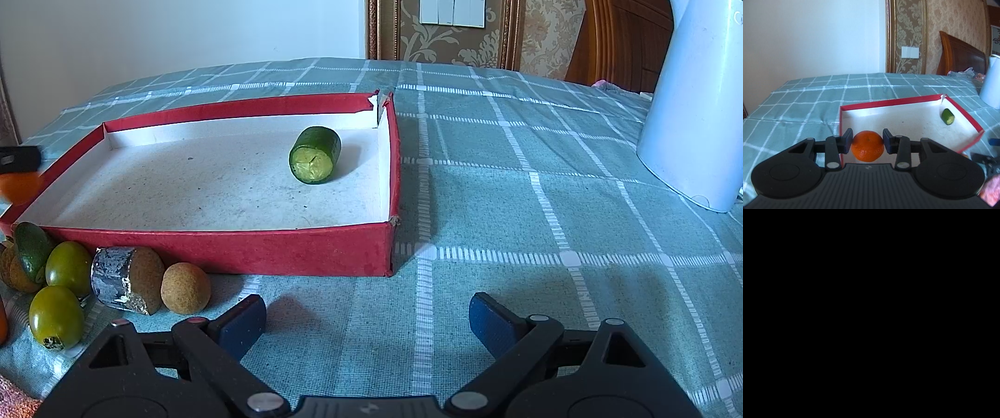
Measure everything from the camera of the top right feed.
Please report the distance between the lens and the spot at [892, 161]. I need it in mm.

about 179 millimetres

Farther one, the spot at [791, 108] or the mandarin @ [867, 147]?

the spot at [791, 108]

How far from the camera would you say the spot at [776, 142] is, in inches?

about 8.1 inches

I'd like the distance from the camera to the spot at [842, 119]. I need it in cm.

about 27.8 centimetres

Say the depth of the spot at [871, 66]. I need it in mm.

about 868 millimetres

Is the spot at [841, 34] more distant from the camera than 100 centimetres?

nope

